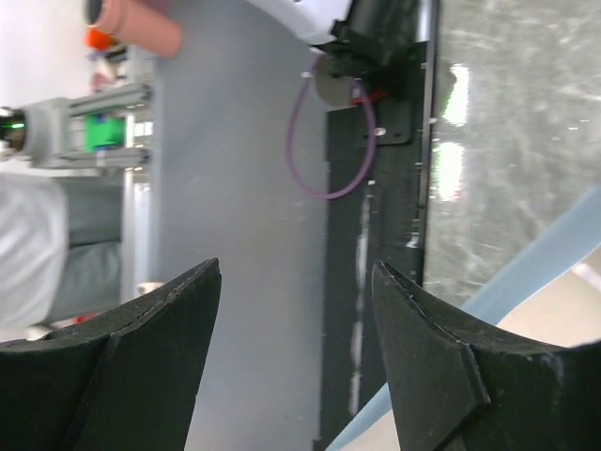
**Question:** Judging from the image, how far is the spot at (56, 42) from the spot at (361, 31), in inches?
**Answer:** 85.5

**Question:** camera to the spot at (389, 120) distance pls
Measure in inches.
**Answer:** 17.3

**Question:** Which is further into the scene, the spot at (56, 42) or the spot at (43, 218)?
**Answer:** spot at (56, 42)

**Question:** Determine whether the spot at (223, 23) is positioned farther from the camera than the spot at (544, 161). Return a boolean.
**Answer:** true

